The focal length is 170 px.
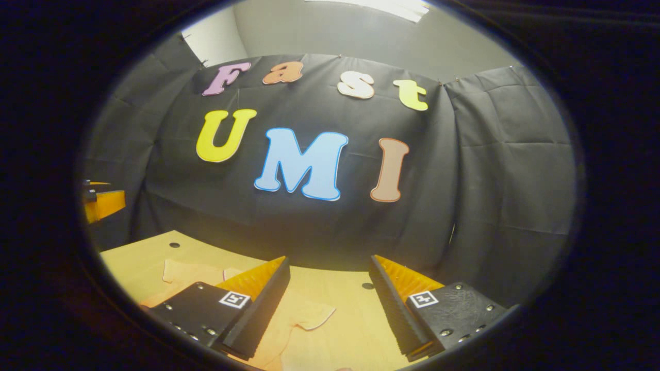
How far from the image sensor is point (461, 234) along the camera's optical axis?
0.513m

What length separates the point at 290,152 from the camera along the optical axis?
0.622 meters

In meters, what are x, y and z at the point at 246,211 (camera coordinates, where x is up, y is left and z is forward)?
(-0.096, 0.341, 0.607)

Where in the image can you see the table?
(133, 255)

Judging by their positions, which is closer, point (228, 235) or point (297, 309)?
point (297, 309)

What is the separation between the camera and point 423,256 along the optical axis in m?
0.618

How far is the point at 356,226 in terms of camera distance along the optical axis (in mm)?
656

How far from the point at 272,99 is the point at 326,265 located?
89.6 centimetres

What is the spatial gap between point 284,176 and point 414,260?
2.342ft

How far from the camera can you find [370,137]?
2.118 ft

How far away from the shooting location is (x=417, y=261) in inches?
24.56

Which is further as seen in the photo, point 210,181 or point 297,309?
point 210,181

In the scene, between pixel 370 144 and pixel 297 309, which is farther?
pixel 370 144

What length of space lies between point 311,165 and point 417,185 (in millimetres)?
476

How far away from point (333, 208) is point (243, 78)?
950 millimetres

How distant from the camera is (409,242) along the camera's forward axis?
2.140 ft

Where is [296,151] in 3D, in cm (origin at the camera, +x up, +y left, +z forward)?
(17.5, 13.2, 62.5)

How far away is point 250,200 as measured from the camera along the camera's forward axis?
609mm
